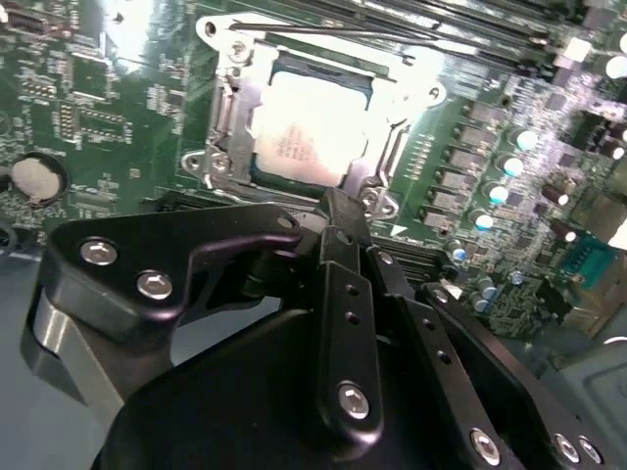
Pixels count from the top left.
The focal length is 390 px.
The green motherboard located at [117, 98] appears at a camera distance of 164 millimeters.
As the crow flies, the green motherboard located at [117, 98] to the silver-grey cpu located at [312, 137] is 85 millimeters.
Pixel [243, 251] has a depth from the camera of 100 millimeters.
